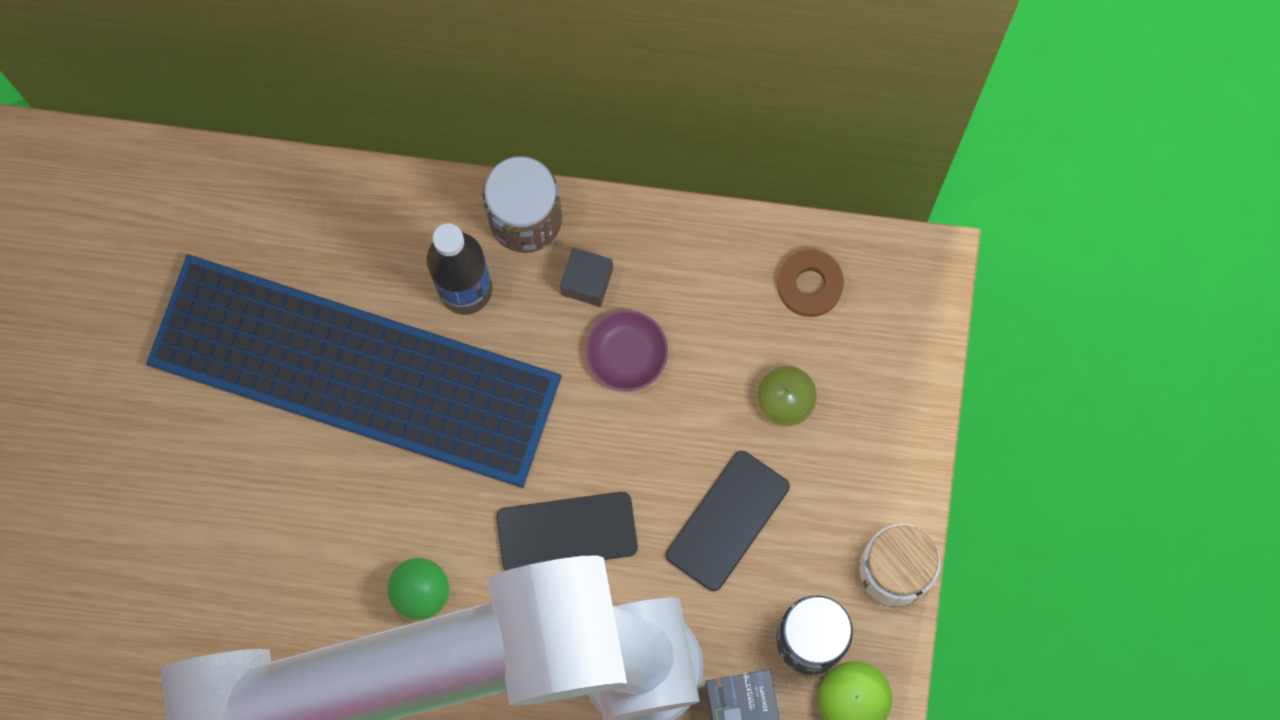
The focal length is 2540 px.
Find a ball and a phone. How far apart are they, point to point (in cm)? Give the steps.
Ball: at (418, 589), depth ≈ 266.3 cm
Phone: at (727, 520), depth ≈ 273.2 cm
Offset across the image ≈ 33.3 cm
Depth offset = 273.2 − 266.3 = 6.9 cm
Distance = √(offset across the image² + depth offset²) = √(33.3² + 6.9²) = 34.0 cm
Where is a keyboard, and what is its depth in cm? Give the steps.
Location: (354, 370)
Edges: (167, 308), (542, 431)
Apparent span = √((542 − 167)² + (431 − 308)²) = 395 px
True span ≈ 43.3 cm
Distance from the camera = focal length × true span / apparent span = 2540 × 43.3 / 395 = 278.4 cm
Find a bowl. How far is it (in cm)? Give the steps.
Location: (626, 350)
Edges: (586, 350), (667, 350)
Apparent span = 667 − 586 = 81 px
True span ≈ 8.8 cm
Distance from the camera = focal length × true span / apparent span = 2540 × 8.8 / 81 = 276.0 cm
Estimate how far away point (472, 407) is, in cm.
275.3
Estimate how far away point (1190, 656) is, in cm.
365.2
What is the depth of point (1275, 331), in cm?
374.3
